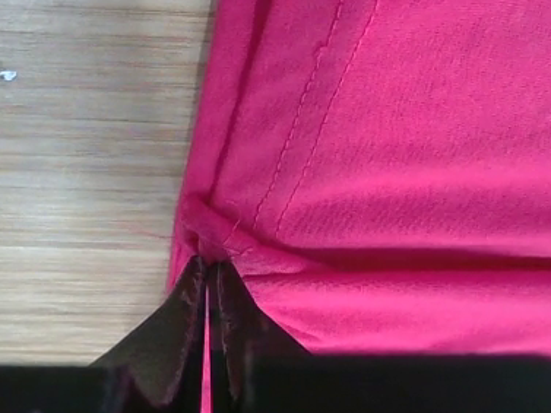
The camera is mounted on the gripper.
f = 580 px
(1) State how much farther from the camera the spot at (417, 272) is than the spot at (259, 162).
(A) 71 mm (B) 15 mm (C) 32 mm
Solution: C
(2) Depth estimate for the spot at (420, 88), please.
(A) 128 mm (B) 247 mm
Solution: A
(3) please estimate depth for the spot at (189, 276)
(A) 220 mm (B) 131 mm
Solution: B
(4) From the camera, how far is the spot at (255, 62)?
(A) 313 mm (B) 193 mm (C) 119 mm
Solution: C
(5) Quick one: depth of the spot at (347, 44)?
(A) 218 mm (B) 742 mm (C) 118 mm (D) 402 mm
Solution: C
(6) please estimate depth for the spot at (442, 35)
(A) 78 mm (B) 120 mm (C) 51 mm (D) 34 mm
Solution: B
